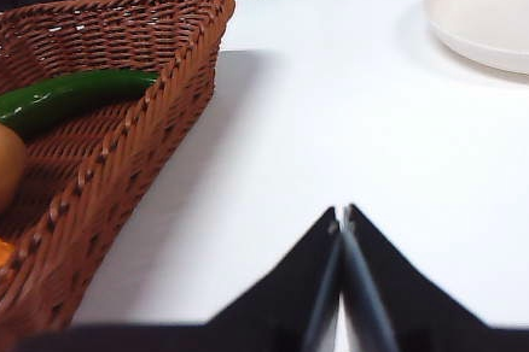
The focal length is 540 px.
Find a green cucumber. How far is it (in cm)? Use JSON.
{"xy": [62, 97], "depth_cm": 36.5}
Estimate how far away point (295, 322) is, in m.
0.079
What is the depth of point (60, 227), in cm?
21.6
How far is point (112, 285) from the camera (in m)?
0.268
